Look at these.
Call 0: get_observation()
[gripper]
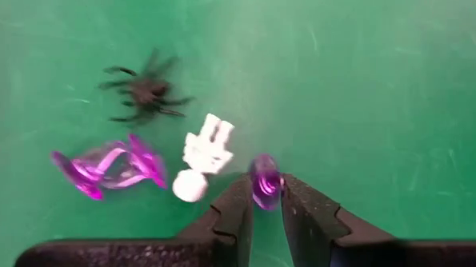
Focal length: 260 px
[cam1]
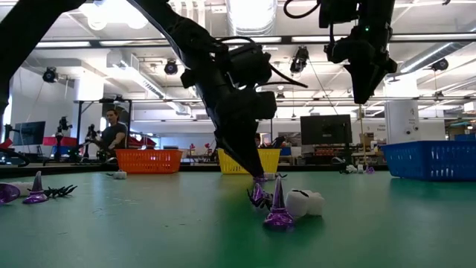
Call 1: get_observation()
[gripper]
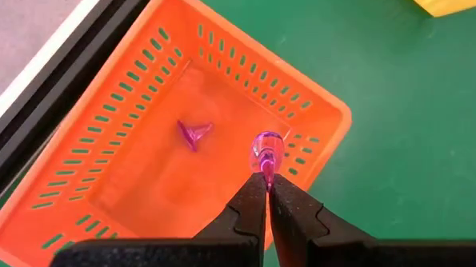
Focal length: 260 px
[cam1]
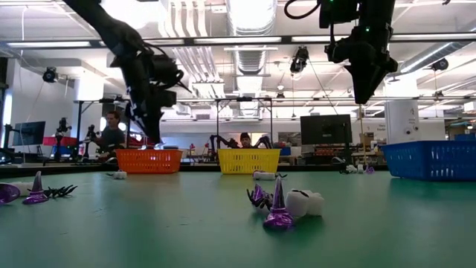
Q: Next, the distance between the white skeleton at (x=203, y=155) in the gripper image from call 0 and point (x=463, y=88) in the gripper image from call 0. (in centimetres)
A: It's about 16.0 cm.
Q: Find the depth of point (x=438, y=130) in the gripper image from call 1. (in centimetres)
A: Depth: 18.5 cm.
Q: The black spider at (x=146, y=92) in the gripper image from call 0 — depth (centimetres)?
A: It's 10.7 cm away.
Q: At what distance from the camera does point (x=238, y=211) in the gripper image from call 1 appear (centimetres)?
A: 7.1 cm, roughly.
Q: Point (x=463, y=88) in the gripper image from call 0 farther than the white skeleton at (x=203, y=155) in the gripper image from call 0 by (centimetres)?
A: I'd say 4.7 cm.
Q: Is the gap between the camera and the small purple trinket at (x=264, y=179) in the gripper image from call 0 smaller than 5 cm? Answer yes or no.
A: No
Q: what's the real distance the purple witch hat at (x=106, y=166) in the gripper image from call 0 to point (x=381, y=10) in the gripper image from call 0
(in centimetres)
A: That's roughly 15.9 cm.
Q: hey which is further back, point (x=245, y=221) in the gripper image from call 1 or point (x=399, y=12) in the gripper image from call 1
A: Point (x=399, y=12) in the gripper image from call 1, by depth.
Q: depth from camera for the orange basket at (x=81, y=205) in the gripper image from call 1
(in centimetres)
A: Roughly 16.6 cm from the viewpoint.
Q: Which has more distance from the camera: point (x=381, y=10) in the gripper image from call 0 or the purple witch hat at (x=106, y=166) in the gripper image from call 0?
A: Farther: point (x=381, y=10) in the gripper image from call 0
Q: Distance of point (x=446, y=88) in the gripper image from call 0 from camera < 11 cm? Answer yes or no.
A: No
